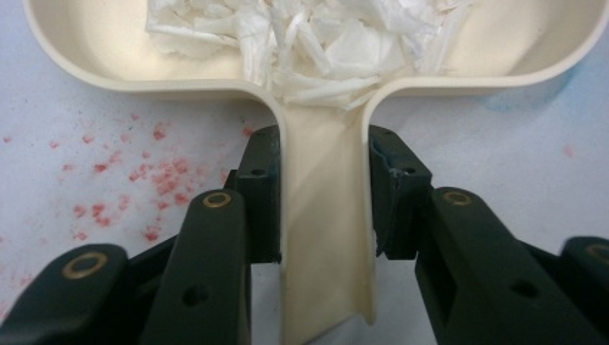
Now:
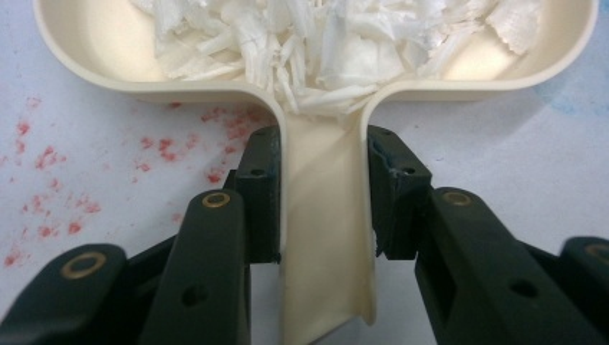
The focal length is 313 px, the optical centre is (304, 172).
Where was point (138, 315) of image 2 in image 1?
on the gripper
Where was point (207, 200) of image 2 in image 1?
on the gripper
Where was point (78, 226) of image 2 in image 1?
hidden
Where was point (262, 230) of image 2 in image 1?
on the gripper
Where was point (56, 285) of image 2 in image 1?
on the gripper
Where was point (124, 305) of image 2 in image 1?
on the gripper
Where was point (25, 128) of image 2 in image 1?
out of view
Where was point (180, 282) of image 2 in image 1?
on the gripper
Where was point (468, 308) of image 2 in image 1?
on the gripper
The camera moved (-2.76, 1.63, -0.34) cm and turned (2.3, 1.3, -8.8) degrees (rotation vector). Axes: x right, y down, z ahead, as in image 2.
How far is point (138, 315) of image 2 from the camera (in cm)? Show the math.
Same point in image 1: it moves with the camera, so can't triangulate
Depth ≈ 5.7 cm
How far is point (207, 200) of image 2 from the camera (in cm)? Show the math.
Same point in image 1: it moves with the camera, so can't triangulate
Depth ≈ 6.8 cm
